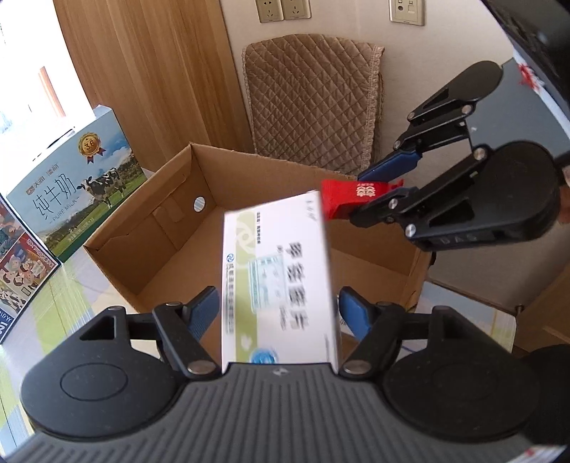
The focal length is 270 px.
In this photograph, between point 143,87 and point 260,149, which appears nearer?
point 143,87

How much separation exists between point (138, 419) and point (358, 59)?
65.7cm

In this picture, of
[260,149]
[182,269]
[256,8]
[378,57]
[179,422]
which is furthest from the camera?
[260,149]

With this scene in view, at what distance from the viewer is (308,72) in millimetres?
596

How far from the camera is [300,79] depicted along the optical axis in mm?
623

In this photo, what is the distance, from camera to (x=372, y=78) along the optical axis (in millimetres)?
508

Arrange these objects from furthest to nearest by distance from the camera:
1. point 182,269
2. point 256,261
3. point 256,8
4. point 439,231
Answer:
point 256,8 > point 182,269 > point 256,261 > point 439,231

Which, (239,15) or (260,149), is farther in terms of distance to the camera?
(260,149)

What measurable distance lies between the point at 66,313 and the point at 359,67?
30.52 inches

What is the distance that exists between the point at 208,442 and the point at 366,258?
0.989 ft

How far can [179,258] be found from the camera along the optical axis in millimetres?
378

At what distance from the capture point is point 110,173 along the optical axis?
1.389 ft

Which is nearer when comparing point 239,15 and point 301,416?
point 301,416

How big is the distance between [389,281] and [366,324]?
223 millimetres

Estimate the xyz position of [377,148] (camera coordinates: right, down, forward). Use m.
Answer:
(0.258, -0.226, 0.680)

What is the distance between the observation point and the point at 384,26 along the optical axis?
447 millimetres

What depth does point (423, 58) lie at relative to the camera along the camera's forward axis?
0.452m

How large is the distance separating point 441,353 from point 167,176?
0.337m

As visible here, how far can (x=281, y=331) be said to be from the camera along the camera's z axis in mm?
119

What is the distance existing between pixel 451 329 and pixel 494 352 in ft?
0.072

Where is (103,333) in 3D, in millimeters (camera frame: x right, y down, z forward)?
(-65, 37, 76)

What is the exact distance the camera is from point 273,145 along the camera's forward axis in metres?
0.832

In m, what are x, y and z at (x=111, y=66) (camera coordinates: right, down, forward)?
(-0.382, -0.365, 0.418)
